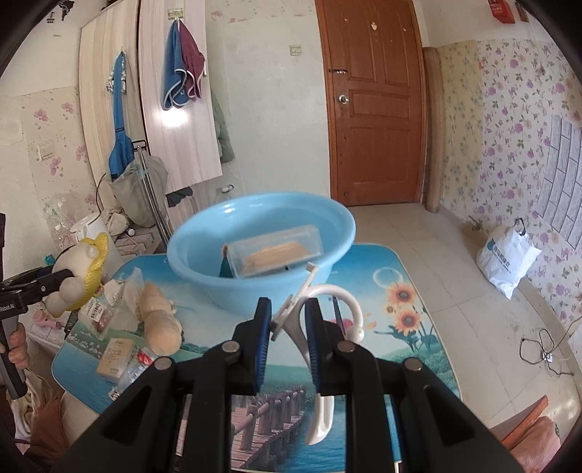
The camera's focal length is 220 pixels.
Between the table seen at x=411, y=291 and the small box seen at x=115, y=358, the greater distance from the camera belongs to the table.
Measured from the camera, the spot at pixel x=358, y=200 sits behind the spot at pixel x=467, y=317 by 100.6 cm.
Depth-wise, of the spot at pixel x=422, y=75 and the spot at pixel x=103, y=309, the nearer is the spot at pixel x=103, y=309.
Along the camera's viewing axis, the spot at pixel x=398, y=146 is 152.1 cm out.
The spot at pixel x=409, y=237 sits 136.3 cm from the camera.
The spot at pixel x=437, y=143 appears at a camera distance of 136.2 cm.
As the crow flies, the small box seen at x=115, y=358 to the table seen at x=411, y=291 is 40.8 cm.
